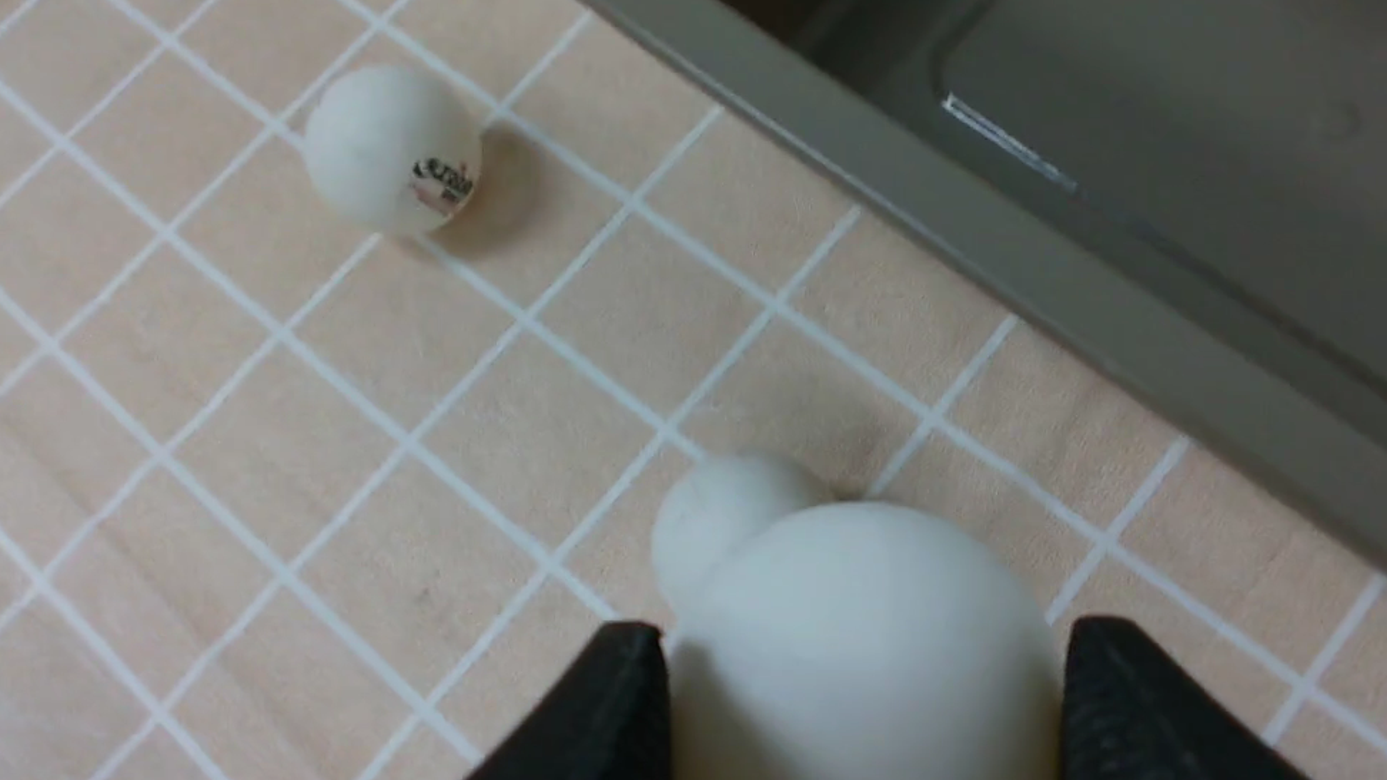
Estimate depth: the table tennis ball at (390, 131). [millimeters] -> roughly 299 millimeters
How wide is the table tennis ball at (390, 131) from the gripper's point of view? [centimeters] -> roughly 4.0 centimeters
